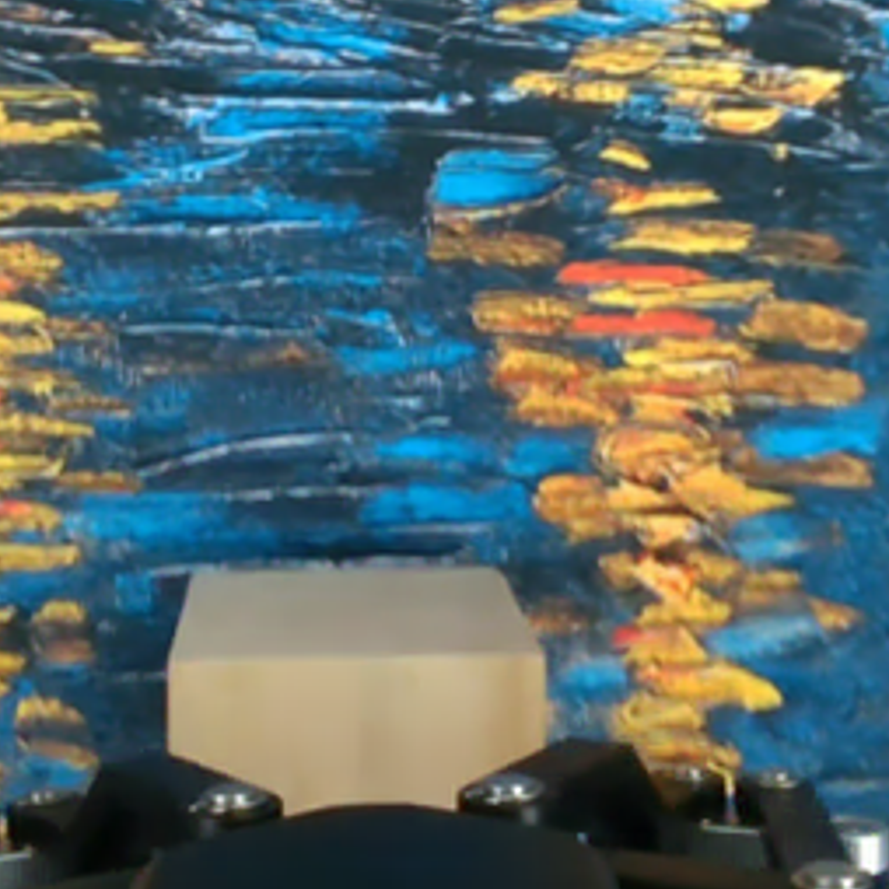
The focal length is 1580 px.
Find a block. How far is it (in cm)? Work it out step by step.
Location: (355, 677)
Endpoints: (169, 689), (544, 689)
Apparent span = 544 - 169 = 375 px
True span ~ 5.7 cm
Distance = focal length * true span / apparent span = 1580 * 5.7 / 375 = 24.0 cm
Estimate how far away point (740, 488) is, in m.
0.304
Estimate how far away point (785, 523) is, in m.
0.305
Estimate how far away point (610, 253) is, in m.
0.297
